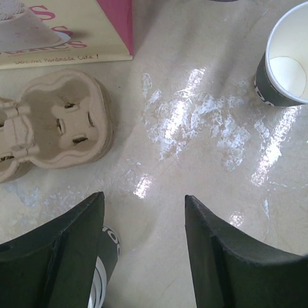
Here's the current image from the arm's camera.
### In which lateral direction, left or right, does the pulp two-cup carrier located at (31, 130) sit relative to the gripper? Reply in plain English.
Left, judging by the image.

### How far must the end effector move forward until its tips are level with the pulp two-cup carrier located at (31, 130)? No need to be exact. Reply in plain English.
Looks like 0.14 m.

